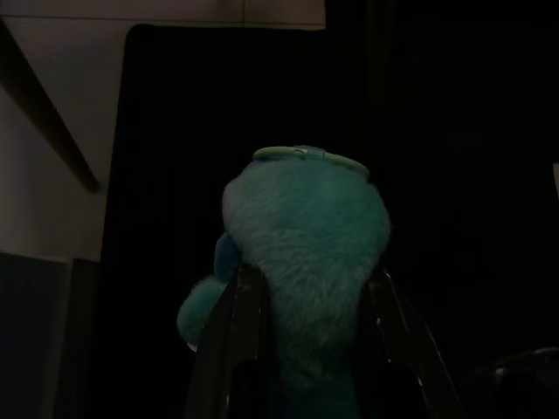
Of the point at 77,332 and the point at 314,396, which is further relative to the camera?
the point at 77,332

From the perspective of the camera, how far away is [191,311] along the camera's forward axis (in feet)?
0.356

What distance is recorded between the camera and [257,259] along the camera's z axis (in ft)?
0.290

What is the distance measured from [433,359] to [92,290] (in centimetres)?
73.6

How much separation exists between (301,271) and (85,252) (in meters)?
0.760

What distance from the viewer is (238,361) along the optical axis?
0.067 m

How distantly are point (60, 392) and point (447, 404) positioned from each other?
0.714 m

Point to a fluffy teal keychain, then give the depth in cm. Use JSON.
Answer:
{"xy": [307, 218], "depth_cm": 8.7}

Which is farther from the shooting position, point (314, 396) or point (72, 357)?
point (72, 357)

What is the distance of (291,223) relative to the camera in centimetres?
8.7

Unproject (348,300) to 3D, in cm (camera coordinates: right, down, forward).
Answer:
(1.5, 2.1, 8.1)

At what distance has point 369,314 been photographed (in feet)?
0.259

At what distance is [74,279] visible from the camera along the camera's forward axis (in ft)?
2.088

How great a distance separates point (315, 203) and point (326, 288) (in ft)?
0.070

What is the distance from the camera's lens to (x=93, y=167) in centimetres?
76.4

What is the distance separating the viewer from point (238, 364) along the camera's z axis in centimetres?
6.7

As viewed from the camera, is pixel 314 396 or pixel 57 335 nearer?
pixel 314 396

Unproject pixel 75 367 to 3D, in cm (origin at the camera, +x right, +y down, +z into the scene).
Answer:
(-36.3, 28.1, 61.8)
